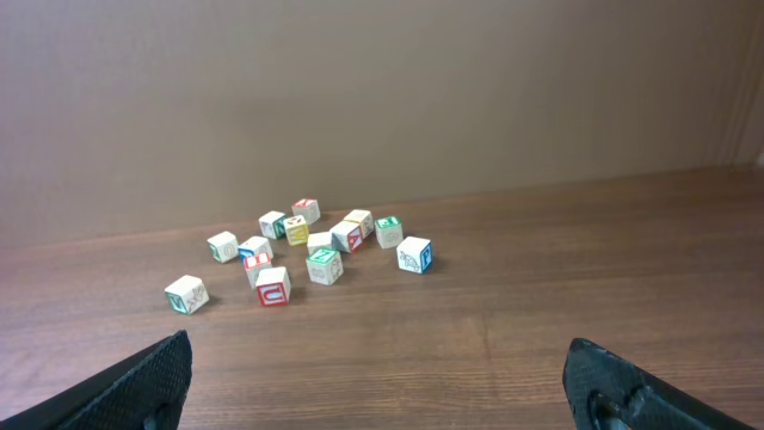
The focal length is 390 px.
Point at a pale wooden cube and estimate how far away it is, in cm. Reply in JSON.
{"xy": [186, 294], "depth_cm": 43.3}
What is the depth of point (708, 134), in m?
0.579
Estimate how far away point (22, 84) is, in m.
0.577
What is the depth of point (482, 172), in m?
0.620
